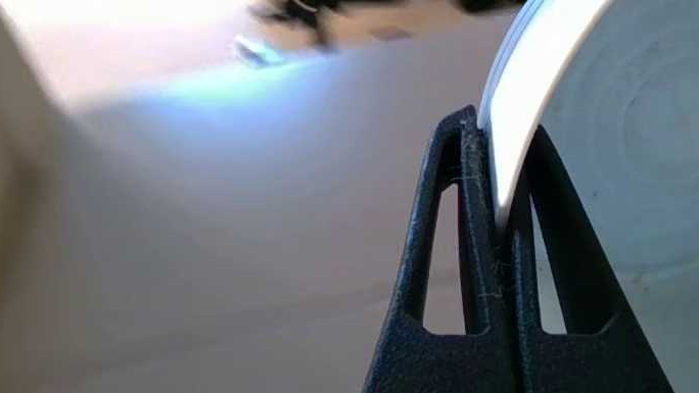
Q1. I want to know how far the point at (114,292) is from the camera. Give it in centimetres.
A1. ~52.1 centimetres

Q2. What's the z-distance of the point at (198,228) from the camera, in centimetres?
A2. ~55.6 centimetres

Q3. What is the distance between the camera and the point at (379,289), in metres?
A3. ~0.481 metres

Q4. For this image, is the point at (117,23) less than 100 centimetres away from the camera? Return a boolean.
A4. false

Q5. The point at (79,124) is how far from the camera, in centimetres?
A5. ~71.1 centimetres

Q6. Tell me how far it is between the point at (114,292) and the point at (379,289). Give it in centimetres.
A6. ~19.8 centimetres

